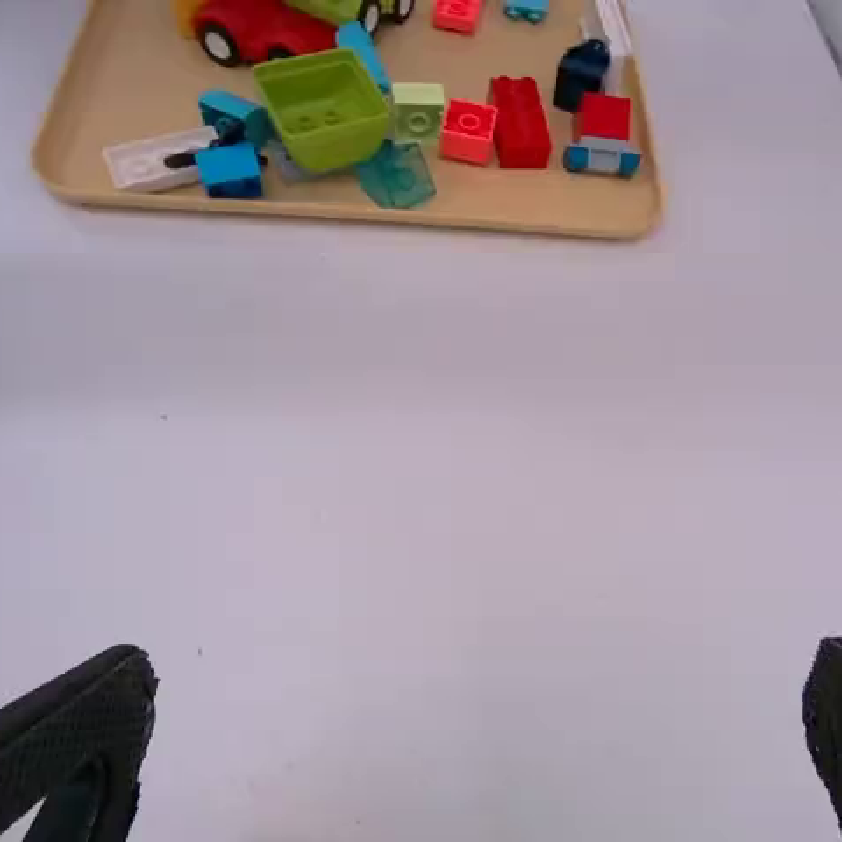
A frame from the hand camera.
Aligning the claw with the blue block seen at (x=227, y=167) in the end effector's frame takes 14.2 centimetres left and 3.8 centimetres up.
The red block seen at (x=523, y=144) lies ahead of the gripper tips, along the gripper axis, by 39.6 centimetres.
Measured at the fingertips, my distance to the green block seen at (x=418, y=104) is 39.9 centimetres.
In the left-right direction, the red block seen at (x=523, y=144) is displaced from the claw by 2.4 centimetres right.
